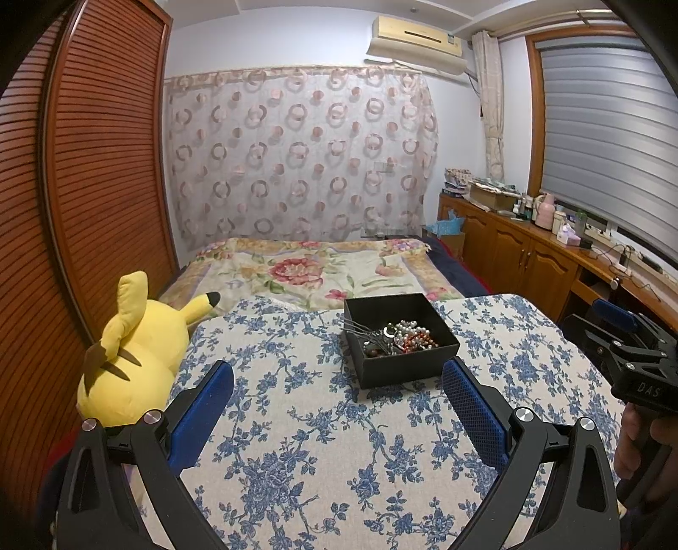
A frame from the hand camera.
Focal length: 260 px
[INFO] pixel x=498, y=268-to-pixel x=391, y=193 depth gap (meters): 0.6
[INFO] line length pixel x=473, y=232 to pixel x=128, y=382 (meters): 2.2
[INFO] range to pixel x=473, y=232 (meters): 1.8
